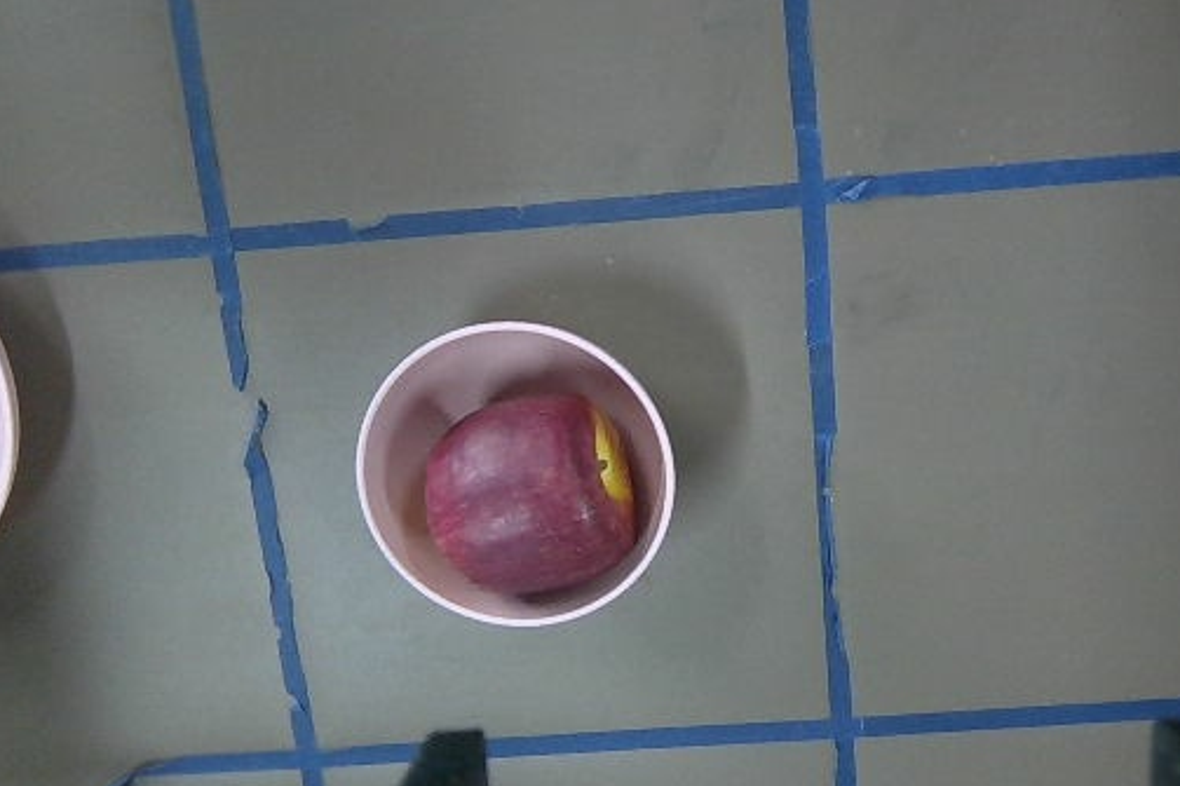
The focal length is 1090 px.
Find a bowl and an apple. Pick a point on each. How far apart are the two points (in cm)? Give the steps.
Bowl: pixel (479, 364), depth ≈ 44.4 cm
Apple: pixel (526, 477), depth ≈ 40.2 cm
Gap in the image plane ≈ 4.9 cm
Depth gap = 44.4 - 40.2 = 4.2 cm
Total distance = sqrt(gap in the image plane^2 + depth gap^2) = sqrt(4.9^2 + 4.2^2) = 6.5 cm
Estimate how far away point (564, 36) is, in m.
0.425
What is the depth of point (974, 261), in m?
0.439
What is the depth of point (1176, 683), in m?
0.476
